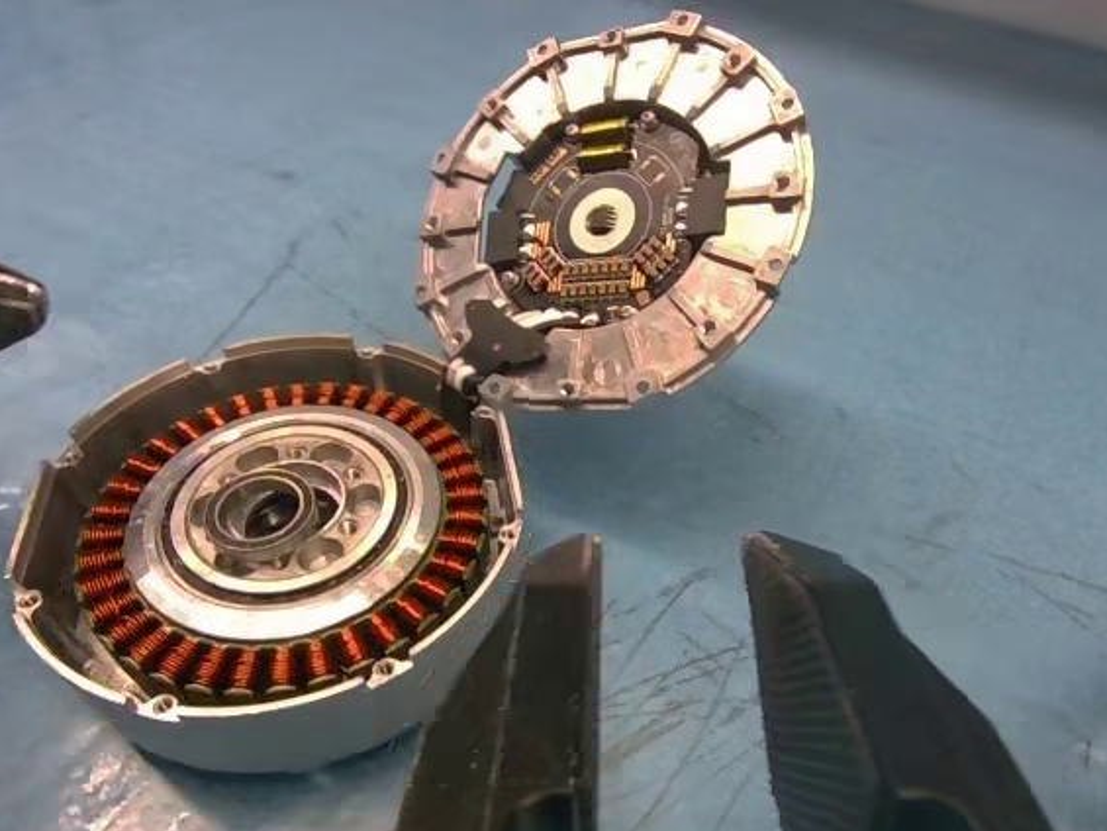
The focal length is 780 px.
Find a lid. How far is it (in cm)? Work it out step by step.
Pixel: (645, 155)
Edges: (472, 373), (764, 58)
Span in the image = √((764 - 472)² + (373 - 58)²) = 430 px
Real span ≈ 9.3 cm
Distance = focal length · real span / span in the image = 780 · 9.3 / 430 = 16.9 cm
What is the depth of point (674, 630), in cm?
17.7
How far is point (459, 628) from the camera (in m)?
0.137
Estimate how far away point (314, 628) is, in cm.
14.0
